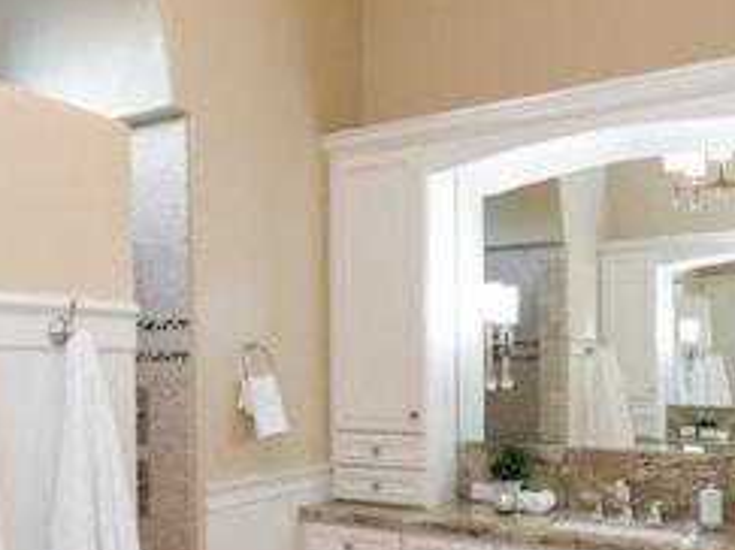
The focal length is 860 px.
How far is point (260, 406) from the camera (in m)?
3.439
